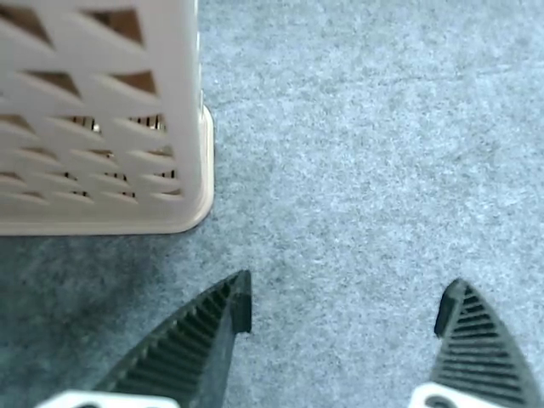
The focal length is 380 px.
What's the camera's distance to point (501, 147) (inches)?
Roughly 8 in from the viewpoint.
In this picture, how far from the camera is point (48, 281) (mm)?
Maybe 153 mm.
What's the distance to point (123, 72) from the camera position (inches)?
Looks like 3 in.
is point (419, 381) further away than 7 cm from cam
yes
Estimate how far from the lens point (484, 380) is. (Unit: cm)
That's 8 cm.
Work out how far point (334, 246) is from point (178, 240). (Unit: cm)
Just about 7 cm.
